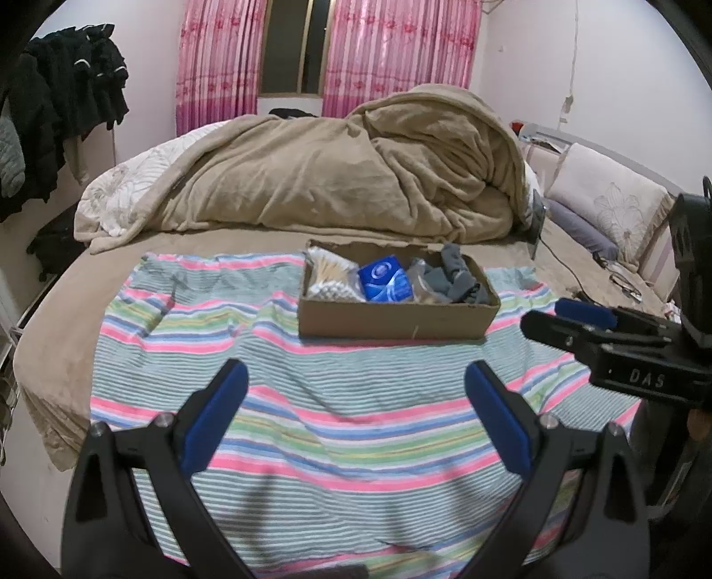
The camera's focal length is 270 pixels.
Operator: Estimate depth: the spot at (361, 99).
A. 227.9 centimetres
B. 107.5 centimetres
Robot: A. 227.9 centimetres
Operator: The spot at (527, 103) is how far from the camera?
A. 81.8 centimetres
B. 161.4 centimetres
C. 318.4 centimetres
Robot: B. 161.4 centimetres
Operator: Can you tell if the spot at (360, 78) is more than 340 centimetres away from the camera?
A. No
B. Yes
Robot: A. No
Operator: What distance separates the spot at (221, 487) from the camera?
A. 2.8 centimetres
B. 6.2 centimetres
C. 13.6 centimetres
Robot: C. 13.6 centimetres
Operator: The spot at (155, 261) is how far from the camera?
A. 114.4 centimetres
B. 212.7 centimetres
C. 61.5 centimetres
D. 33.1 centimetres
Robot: D. 33.1 centimetres
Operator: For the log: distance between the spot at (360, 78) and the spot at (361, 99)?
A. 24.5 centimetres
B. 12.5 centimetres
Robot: A. 24.5 centimetres
